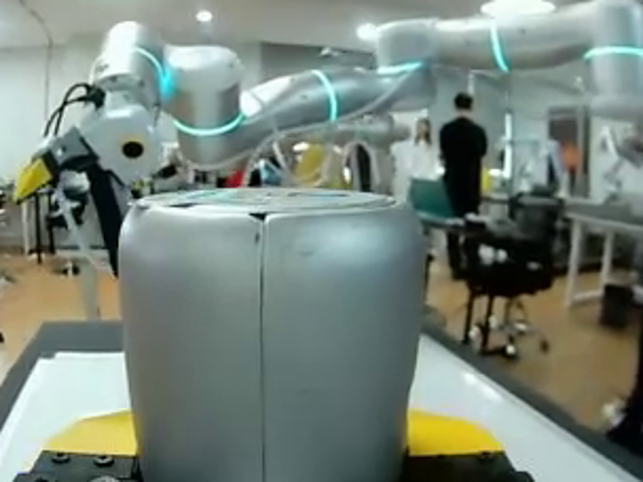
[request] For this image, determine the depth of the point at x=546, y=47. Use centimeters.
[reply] 57.1 cm
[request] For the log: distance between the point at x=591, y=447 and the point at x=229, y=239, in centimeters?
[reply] 49.4 cm
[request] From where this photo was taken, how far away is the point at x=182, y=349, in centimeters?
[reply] 6.2 cm
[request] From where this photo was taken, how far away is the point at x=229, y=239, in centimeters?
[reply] 6.0 cm
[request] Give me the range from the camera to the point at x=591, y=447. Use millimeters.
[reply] 380 mm
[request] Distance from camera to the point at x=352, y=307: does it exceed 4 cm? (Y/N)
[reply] Y
